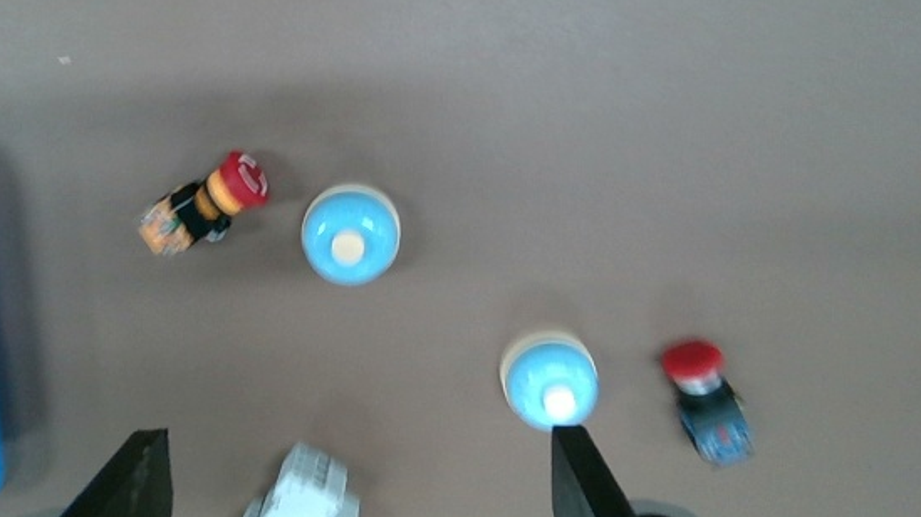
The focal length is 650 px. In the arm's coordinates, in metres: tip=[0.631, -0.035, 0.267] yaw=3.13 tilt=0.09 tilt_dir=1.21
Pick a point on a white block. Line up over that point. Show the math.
White block: pixel (297, 516)
Going straight down, the gripper lands at: (393, 220)
Error right in the image ≈ -0.067 m
Error up in the image ≈ -0.203 m
Image right, in the arm's axes = (cos(yaw), sin(yaw)) = (cos(3.13), sin(3.13)) = (-1.000, 0.012)
Image up, in the arm's axes = (-sin(yaw), cos(yaw)) = (-0.012, -1.000)
Move = error right * image right + error up * image up = -0.067 * (-1.000, 0.012) + (-0.203) * (-0.012, -1.000) = (0.069, 0.202) m
Goal = tip + move = (0.631, -0.035) + (0.069, 0.202) = (0.700, 0.167) m
Length of the move = sqrt(0.069^2 + 0.202^2) = 0.213 m
Lined up before moving (within 0.02 m)? 0.213 >= 0.02, so no
